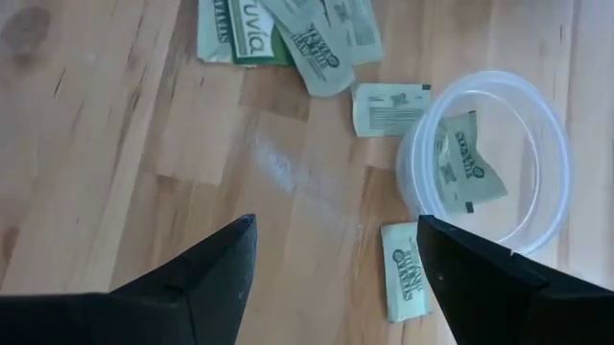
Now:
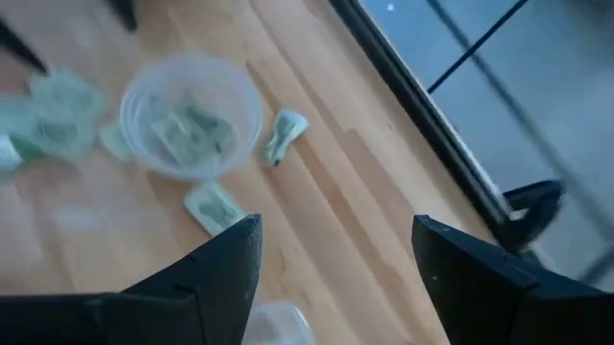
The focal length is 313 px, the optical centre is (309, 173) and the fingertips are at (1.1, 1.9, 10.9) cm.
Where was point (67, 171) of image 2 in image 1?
[299, 100]
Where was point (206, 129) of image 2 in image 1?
[467, 174]
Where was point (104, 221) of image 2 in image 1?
[296, 189]
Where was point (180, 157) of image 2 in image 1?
[428, 179]
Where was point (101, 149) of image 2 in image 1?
[344, 104]
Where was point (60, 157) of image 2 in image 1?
[304, 82]
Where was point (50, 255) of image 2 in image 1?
[226, 186]
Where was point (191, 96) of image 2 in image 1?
[475, 120]
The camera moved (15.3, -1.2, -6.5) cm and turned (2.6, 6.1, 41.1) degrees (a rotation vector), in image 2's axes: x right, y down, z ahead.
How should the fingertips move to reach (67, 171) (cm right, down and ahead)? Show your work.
Same point in image 1: (299, 100)
Lens distortion: small
Corrected for the turn = (299, 100) rotated by (-2.6, -6.1, -41.1) degrees = (227, 149)
Disparity in x = 227 - 67 = 160 px
Pixels from centre = 227 - 309 = -82 px
Depth = (focal length × move right - pixels from centre × move ahead) / disparity = (313 × 15.3 - (-82) × (-6.5)) / 160 = (4788.9 - 533) / 160 = 4255.9 / 160 = 26.6 cm
Right of the camera ≈ -20.9 cm
Down from the camera ≈ -0.2 cm
Offset = (right, down, depth) - fingertips = (-20.9, -0.2, 26.6) - (1.1, 1.9, 10.9) = (-22.0, -2.1, 15.7) cm
Between the fingers? no
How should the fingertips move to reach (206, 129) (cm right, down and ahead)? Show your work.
Same point in image 1: (467, 174)
Lens distortion: small
Corrected for the turn = (467, 174) rotated by (-2.6, -6.1, -41.1) degrees = (398, 99)
Disparity in x = 398 - 206 = 192 px
Pixels from centre = 398 - 309 = 89 px
Depth = (focal length × move right - pixels from centre × move ahead) / disparity = (313 × 15.3 - 89 × (-6.5)) / 192 = (4788.9 - (-578.5)) / 192 = 5367.4 / 192 = 28.0 cm
Right of the camera = (x - centre x) × depth / focal length = (206 - 309) × 28.0 / 313 = -9.2 cm
Down from the camera = (y - centre y) × depth / focal length = (129 - 173) × 28.0 / 313 = -3.9 cm
Offset = (right, down, depth) - fingertips = (-9.2, -3.9, 28.0) - (1.1, 1.9, 10.9) = (-10.3, -5.8, 17.1) cm
Between the fingers? no
